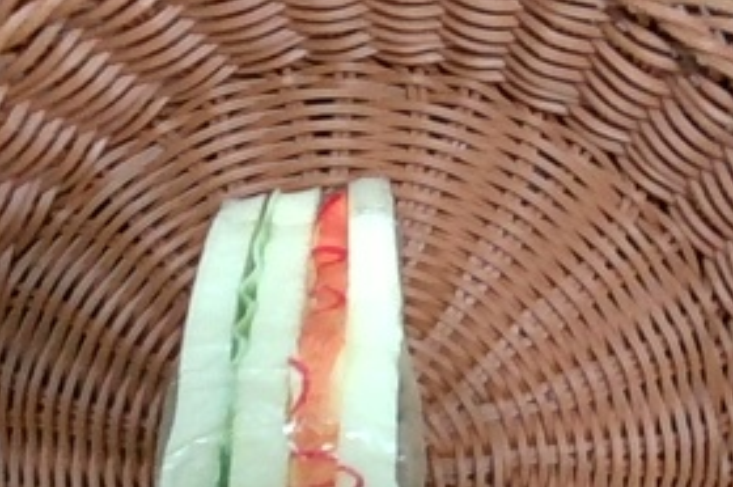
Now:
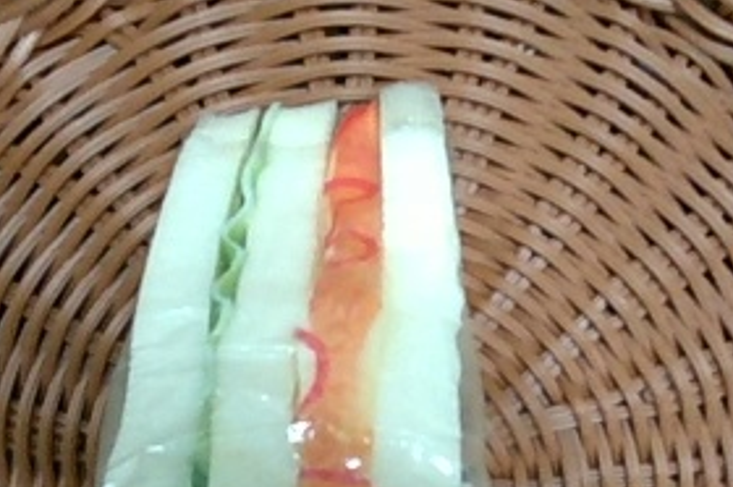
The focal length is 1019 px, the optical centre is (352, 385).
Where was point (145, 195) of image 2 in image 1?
[185, 254]
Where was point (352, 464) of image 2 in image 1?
[325, 447]
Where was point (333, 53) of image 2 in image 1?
[319, 151]
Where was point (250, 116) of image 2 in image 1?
[259, 200]
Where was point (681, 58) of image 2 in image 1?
[576, 147]
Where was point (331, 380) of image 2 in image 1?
[312, 392]
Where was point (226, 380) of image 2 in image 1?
[243, 394]
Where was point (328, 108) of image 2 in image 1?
[314, 194]
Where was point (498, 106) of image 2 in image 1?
[439, 187]
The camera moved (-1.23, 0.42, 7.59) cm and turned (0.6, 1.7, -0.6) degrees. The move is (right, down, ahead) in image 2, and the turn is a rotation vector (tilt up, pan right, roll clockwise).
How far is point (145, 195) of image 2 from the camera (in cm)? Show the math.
Match in image 1: (185, 254)
Lens distortion: small
Corrected for the turn = (185, 254) rotated by (-0.6, -1.7, 0.6) degrees = (155, 262)
Shift in y = 262 - 195 = 67 px
Pixels from centre = 262 - 385 = -123 px
Depth = (focal length * move down - pixels from centre * move ahead) / shift = (1019 * 0.42 - (-123) * 7.59) / 67 = (427.98 - (-933.57)) / 67 = 1361.55 / 67 = 20.3 cm
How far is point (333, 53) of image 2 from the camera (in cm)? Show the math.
Match in image 1: (319, 151)
Lens distortion: small
Corrected for the turn = (319, 151) rotated by (-0.6, -1.7, 0.6) degrees = (291, 161)
Shift in y = 161 - 53 = 108 px
Pixels from centre = 161 - 385 = -224 px
Depth = (focal length * move down - pixels from centre * move ahead) / shift = (1019 * 0.42 - (-224) * 7.59) / 108 = (427.98 - (-1700.16)) / 108 = 2128.14 / 108 = 19.7 cm
